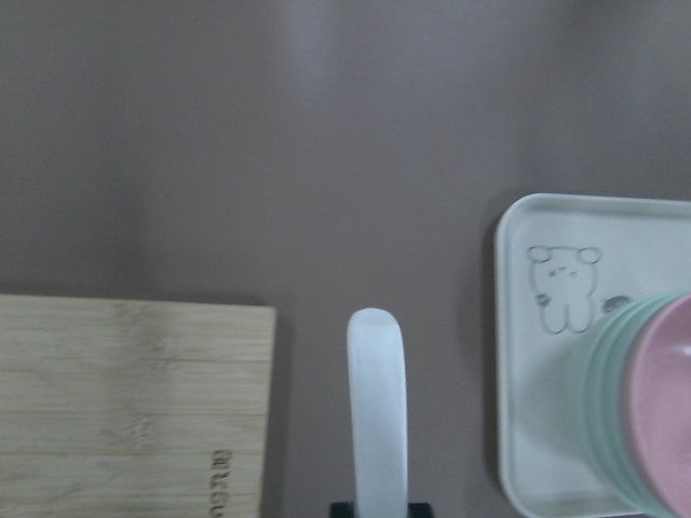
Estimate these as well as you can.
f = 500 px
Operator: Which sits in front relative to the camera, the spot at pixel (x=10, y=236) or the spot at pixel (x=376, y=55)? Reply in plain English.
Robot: Pretty sure it's the spot at pixel (x=10, y=236).
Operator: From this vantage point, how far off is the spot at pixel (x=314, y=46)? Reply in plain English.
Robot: Looks like 36.2 cm.
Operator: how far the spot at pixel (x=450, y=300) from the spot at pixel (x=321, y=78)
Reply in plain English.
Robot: Straight line: 18.3 cm.
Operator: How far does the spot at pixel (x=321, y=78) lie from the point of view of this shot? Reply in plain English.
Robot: 35.9 cm.
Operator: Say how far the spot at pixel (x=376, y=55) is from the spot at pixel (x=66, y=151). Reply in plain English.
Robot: Just about 22.3 cm.
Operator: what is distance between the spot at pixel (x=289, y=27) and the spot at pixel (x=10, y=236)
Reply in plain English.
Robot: I'd say 23.2 cm.
